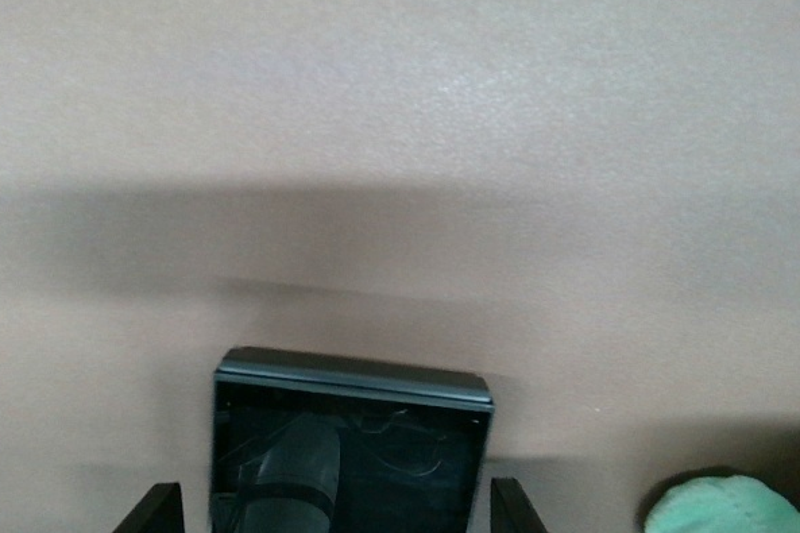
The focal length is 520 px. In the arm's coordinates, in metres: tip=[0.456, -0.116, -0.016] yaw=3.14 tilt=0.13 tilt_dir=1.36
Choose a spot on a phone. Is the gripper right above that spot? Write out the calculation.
Phone: at (348, 495)
Going straight down, the gripper lands at: (337, 490)
Error right in the picture ≈ 0.006 m
Error up in the picture ≈ 0.015 m
Picture right, in the arm's axes = (cos(yaw), sin(yaw)) = (cos(3.14), sin(3.14)) = (-1.000, 0.002)
Picture up, in the arm's axes = (-sin(yaw), cos(yaw)) = (-0.002, -1.000)
Move = error right · picture right + error up · picture up = 0.006 · (-1.000, 0.002) + 0.015 · (-0.002, -1.000) = (-0.006, -0.015) m
Goal = tip + move = (0.456, -0.116) + (-0.006, -0.015) = (0.450, -0.131) m
Length of the move = √((-0.006)² + (-0.015)²) = 0.016 m
Lined up (within 0.02 m)? 0.016 < 0.02, so yes
